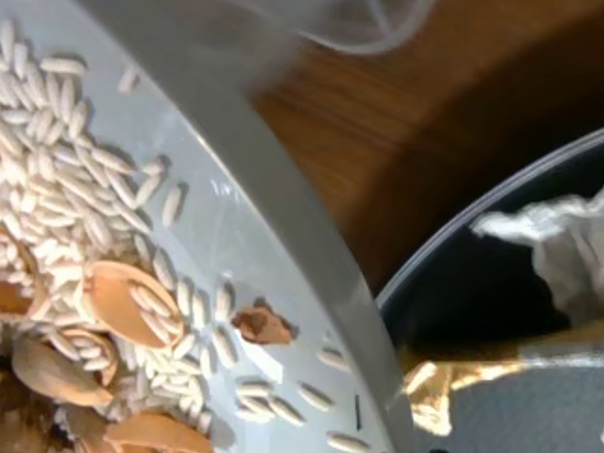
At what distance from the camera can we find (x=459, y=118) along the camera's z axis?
0.200m

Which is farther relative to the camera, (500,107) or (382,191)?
(382,191)

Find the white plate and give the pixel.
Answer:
(223, 216)

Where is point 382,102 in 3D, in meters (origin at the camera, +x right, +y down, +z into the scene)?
(0.028, -0.042, 0.206)

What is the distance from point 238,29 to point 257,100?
0.023 meters

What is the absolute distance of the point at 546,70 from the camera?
7.33 inches

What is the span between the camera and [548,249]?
19.3 centimetres

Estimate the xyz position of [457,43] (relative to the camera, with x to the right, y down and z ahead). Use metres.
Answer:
(0.050, -0.058, 0.192)

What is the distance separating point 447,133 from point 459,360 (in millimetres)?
78

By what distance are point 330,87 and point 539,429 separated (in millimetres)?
159

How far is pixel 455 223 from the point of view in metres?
0.197

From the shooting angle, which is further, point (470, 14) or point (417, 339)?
point (417, 339)

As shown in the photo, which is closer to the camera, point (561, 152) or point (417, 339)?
point (561, 152)

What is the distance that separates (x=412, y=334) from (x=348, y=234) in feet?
0.146

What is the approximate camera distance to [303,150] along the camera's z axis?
22.1 cm

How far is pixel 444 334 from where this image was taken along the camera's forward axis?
0.221 m

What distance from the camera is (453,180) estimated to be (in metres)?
0.209

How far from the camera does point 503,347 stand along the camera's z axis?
0.637ft
